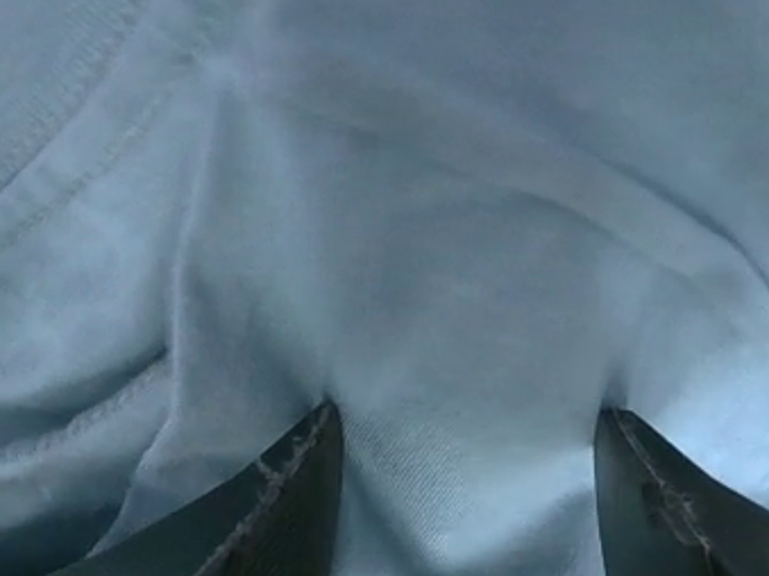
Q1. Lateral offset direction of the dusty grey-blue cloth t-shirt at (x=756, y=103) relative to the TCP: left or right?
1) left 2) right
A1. 2

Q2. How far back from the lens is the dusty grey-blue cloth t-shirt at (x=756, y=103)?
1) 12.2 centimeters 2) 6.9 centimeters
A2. 1

